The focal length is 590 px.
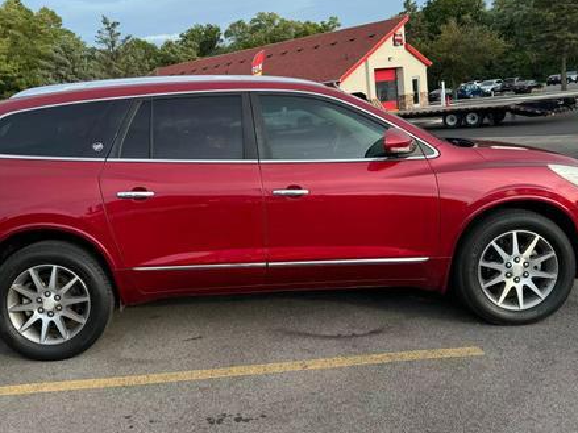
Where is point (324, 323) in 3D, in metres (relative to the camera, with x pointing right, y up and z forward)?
(0.25, -0.76, 4.31)

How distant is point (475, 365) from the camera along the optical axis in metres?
3.62

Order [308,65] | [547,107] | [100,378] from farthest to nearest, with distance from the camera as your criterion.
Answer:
[308,65] → [547,107] → [100,378]

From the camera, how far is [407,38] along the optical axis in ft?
206

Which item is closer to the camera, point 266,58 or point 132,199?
point 132,199

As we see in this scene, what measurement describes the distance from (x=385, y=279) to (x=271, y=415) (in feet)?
4.27

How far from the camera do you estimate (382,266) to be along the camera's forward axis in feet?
13.0

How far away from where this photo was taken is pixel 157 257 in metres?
3.79

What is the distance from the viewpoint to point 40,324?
12.6ft

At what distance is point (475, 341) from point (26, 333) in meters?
2.91

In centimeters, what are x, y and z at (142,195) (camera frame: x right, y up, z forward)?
(-93, 13, 370)

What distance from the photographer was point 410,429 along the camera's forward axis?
3007 mm

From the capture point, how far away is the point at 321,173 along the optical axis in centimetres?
382

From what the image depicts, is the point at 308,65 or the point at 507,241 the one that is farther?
the point at 308,65

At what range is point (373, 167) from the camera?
12.7 feet

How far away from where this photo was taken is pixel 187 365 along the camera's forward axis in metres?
3.77

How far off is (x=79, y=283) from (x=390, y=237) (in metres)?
2.06

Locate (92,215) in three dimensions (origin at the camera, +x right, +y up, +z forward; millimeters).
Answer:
(-1247, 8, 3680)

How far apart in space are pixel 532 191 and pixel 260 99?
6.22 ft

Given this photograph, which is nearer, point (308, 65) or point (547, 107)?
point (547, 107)

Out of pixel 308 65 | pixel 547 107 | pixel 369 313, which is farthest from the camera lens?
pixel 308 65

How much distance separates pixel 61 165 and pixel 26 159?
23cm

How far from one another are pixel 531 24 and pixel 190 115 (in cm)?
6430
